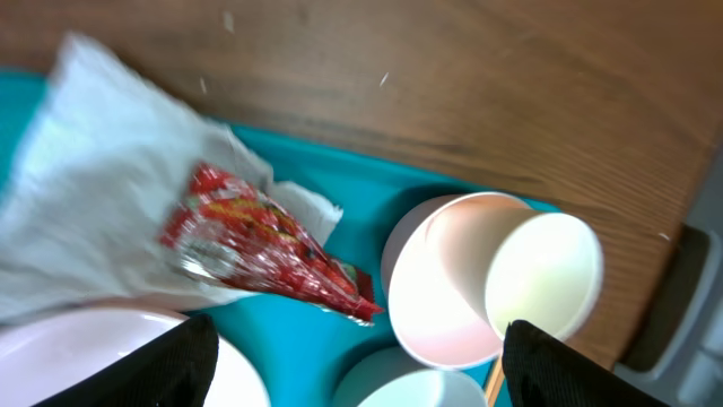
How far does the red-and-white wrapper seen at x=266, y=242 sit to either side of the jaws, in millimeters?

53 millimeters left

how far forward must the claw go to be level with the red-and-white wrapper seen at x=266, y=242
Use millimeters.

101 millimeters

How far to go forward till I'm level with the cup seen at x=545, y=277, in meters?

0.086 meters

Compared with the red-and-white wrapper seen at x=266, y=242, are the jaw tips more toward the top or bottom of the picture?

bottom

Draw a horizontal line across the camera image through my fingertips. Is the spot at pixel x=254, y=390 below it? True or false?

true

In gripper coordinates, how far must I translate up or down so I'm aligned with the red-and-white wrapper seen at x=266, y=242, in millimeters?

35 millimeters down

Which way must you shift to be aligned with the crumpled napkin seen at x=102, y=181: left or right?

left

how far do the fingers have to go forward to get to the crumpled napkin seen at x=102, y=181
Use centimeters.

10.6 centimeters

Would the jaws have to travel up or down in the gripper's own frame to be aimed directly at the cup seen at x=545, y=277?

down

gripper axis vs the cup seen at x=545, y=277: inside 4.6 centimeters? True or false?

false

